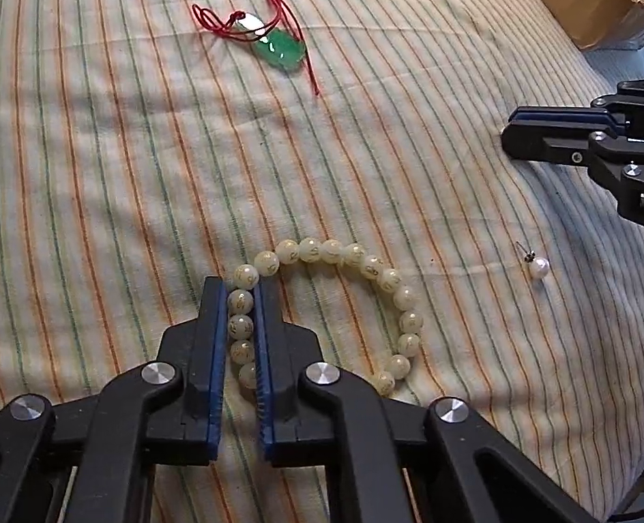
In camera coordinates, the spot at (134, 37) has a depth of 5.3 inches.
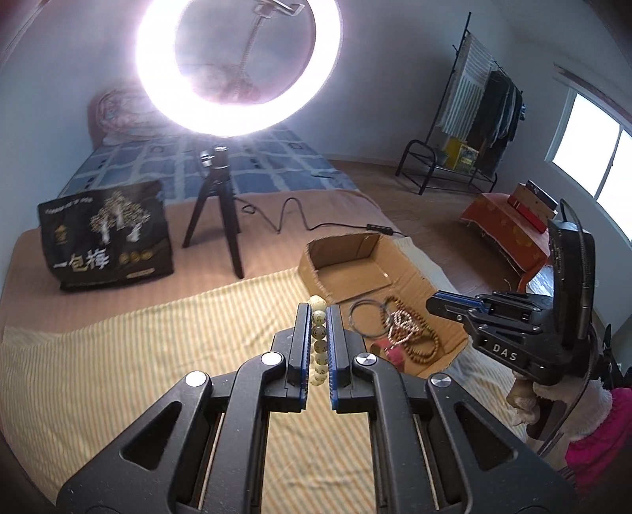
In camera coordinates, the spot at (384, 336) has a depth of 13.6 inches.
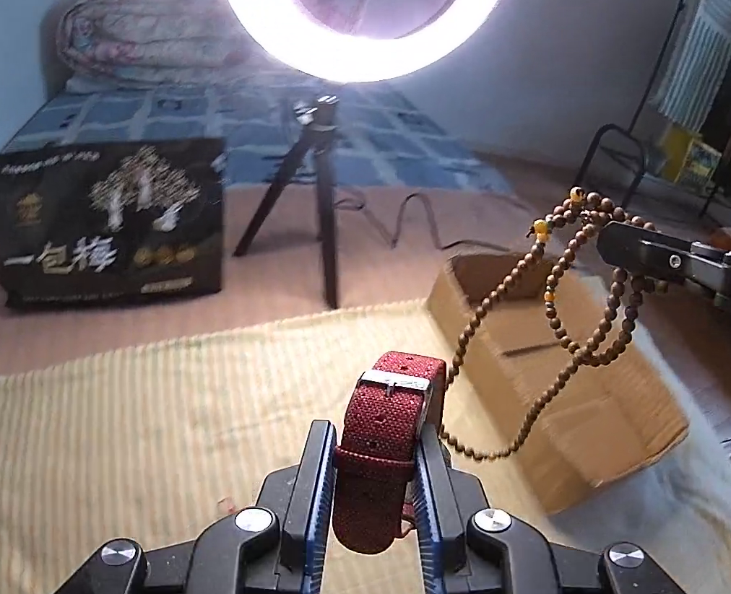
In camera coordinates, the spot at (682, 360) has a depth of 43.5 inches.
